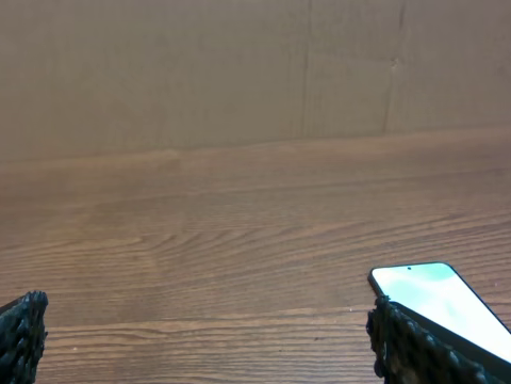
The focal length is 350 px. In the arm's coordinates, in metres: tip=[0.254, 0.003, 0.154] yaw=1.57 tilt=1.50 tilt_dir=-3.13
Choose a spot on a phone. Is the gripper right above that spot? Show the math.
Phone: pixel (427, 286)
Where the gripper would land: below the image
Offset right in the image: about 0.178 m
Offset up in the image: about 0.152 m
Image right, in the arm's axes = (cos(yaw), sin(yaw)) = (cos(1.57), sin(1.57)) = (0.001, 1.000)
Image up, in the arm's axes = (-sin(yaw), cos(yaw)) = (-1.000, 0.001)
Move = offset right * image right + offset up * image up = 0.178 * (0.001, 1.000) + 0.152 * (-1.000, 0.001) = (-0.152, 0.178) m
Goal = tip + move = (0.254, 0.003) + (-0.152, 0.178) = (0.102, 0.181) m
Distance to move = sqrt((-0.152)^2 + 0.178^2) = 0.234 m
Lined up (within 0.02 m)? 0.234 >= 0.02, so no
